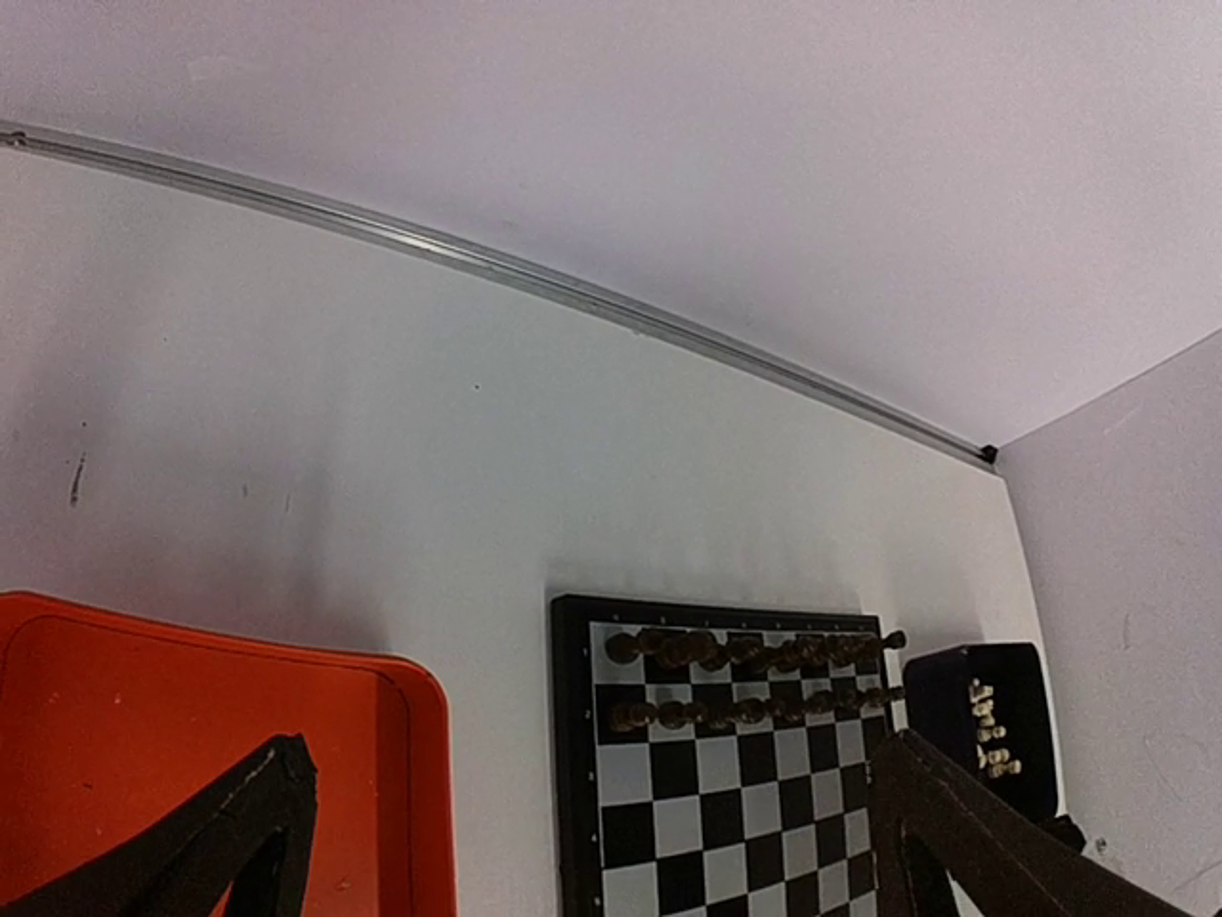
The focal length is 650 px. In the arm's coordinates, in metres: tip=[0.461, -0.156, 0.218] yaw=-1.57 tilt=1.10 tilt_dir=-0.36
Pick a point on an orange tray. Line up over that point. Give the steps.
Orange tray: pixel (125, 711)
Going straight down, the gripper lands at: (327, 777)
Error right in the image ≈ -0.090 m
Error up in the image ≈ 0.010 m
Image right, in the arm's axes = (cos(yaw), sin(yaw)) = (cos(-1.57), sin(-1.57)) = (0.001, -1.000)
Image up, in the arm's axes = (-sin(yaw), cos(yaw)) = (1.000, 0.001)
Move = error right * image right + error up * image up = -0.090 * (0.001, -1.000) + 0.010 * (1.000, 0.001) = (0.010, 0.090) m
Target = tip + move = (0.461, -0.156) + (0.010, 0.090) = (0.471, -0.066) m
Distance to move = sqrt(0.010^2 + 0.090^2) = 0.091 m
Lined up before moving (within 0.02 m)? 0.091 >= 0.02, so no
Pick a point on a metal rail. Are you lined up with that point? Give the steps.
Metal rail: pixel (375, 228)
Going straight down, the gripper lands at: (327, 777)
Error right in the image ≈ -0.032 m (as if seen from straight overhead; perspective puts the point's pixel right of the landing spot)
Error up in the image ≈ 0.319 m
Image right, in the arm's axes = (cos(yaw), sin(yaw)) = (cos(-1.57), sin(-1.57)) = (0.001, -1.000)
Image up, in the arm's axes = (-sin(yaw), cos(yaw)) = (1.000, 0.001)
Move = error right * image right + error up * image up = -0.032 * (0.001, -1.000) + 0.319 * (1.000, 0.001) = (0.319, 0.032) m
Target = tip + move = (0.461, -0.156) + (0.319, 0.032) = (0.780, -0.124) m
Distance to move = sqrt(0.319^2 + 0.032^2) = 0.321 m
Lined up (within 0.02 m)? 0.321 >= 0.02, so no
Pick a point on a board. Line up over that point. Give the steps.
Board: pixel (694, 820)
Going straight down, the gripper lands at: (327, 777)
Error right in the image ≈ 0.189 m
Error up in the image ≈ -0.015 m
Image right, in the arm's axes = (cos(yaw), sin(yaw)) = (cos(-1.57), sin(-1.57)) = (0.001, -1.000)
Image up, in the arm's axes = (-sin(yaw), cos(yaw)) = (1.000, 0.001)
Move = error right * image right + error up * image up = 0.189 * (0.001, -1.000) + (-0.015) * (1.000, 0.001) = (-0.015, -0.189) m
Target = tip + move = (0.461, -0.156) + (-0.015, -0.189) = (0.446, -0.345) m
Distance to move = sqrt((-0.015)^2 + (-0.189)^2) = 0.190 m
Lined up before moving (within 0.02 m)? 0.190 >= 0.02, so no
